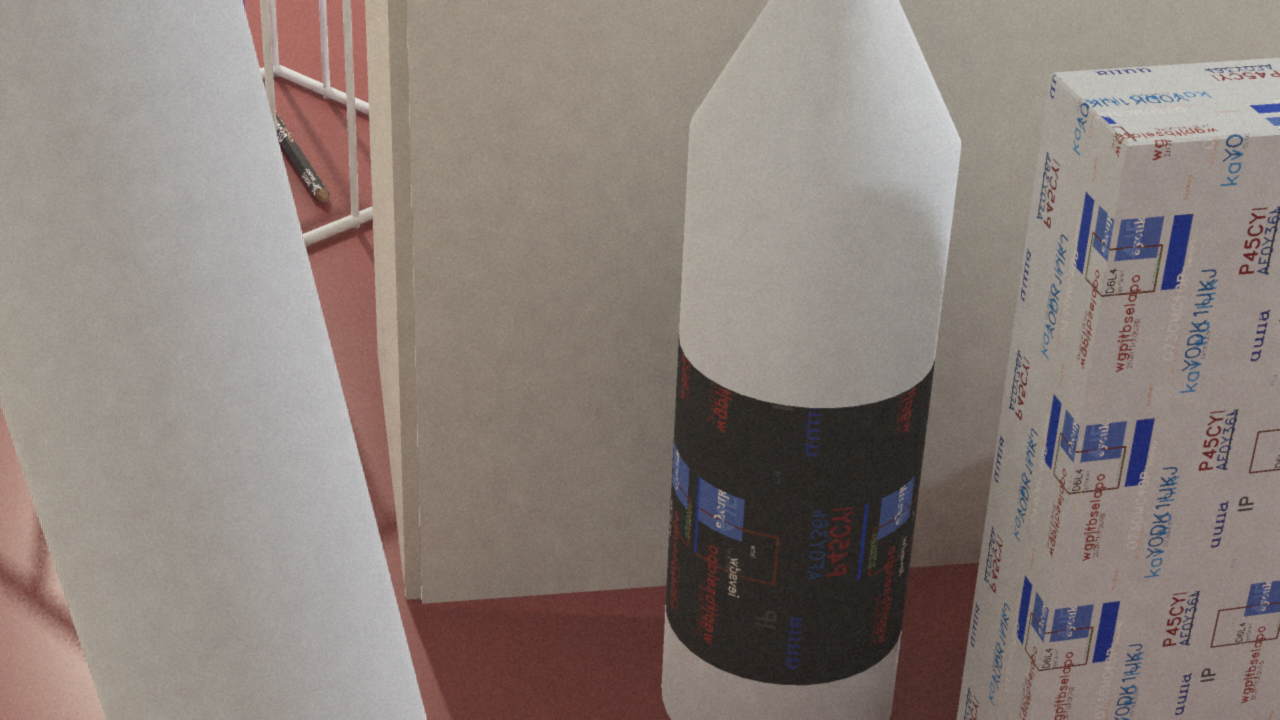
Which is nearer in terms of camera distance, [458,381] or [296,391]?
[296,391]

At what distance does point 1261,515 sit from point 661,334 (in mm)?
240

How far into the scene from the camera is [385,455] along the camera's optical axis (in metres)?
0.913

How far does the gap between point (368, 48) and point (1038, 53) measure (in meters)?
0.304

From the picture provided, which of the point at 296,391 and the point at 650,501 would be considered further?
the point at 650,501

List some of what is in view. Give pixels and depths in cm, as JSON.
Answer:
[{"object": "pencil", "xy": [301, 162], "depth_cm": 115.7}]

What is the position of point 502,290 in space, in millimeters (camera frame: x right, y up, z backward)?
(-51, 26, -754)

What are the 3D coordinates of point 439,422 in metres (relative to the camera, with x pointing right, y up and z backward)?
(-0.077, -0.024, -0.778)

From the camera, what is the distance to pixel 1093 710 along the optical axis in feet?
2.163

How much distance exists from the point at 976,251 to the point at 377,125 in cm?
25.0

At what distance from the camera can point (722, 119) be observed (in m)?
0.642

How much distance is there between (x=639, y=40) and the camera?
2.340ft

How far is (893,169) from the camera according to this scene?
62.7cm

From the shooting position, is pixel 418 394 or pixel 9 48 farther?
pixel 418 394

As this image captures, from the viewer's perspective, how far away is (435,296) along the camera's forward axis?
0.751m

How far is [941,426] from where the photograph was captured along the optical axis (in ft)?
2.686

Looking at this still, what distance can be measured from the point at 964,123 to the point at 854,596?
0.592 ft

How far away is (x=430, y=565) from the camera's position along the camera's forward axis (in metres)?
0.811
